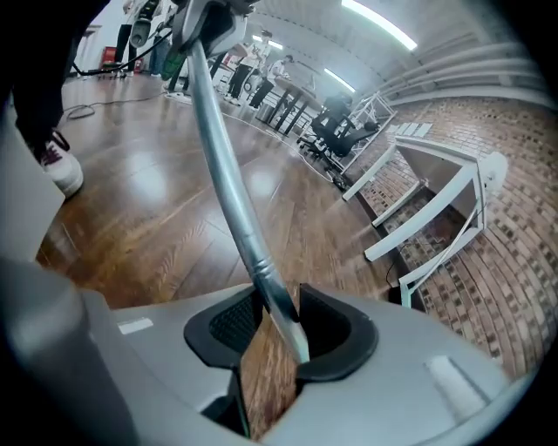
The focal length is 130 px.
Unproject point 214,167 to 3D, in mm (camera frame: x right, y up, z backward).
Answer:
(-43, 35, -78)

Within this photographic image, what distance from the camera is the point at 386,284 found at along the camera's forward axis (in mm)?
575

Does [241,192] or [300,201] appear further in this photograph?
[300,201]

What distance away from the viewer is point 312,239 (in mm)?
450

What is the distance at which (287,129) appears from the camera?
7.372 feet

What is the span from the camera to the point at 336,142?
1641 mm

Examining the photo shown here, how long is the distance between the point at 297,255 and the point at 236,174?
1.023 feet

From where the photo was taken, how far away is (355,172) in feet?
7.68

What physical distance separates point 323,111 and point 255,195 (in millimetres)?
2499

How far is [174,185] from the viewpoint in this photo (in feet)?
0.88

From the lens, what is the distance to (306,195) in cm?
68.7

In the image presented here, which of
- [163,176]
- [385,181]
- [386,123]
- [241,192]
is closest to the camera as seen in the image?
[241,192]

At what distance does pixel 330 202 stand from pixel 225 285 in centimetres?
82.9

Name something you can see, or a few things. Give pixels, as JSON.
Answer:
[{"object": "white desk", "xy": [425, 215]}]

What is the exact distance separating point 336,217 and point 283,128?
264.4 centimetres

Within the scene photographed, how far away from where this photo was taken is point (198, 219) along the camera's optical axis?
0.25 metres

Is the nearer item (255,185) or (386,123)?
(255,185)

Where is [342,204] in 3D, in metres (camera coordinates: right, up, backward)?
(0.526, 0.133, -1.031)
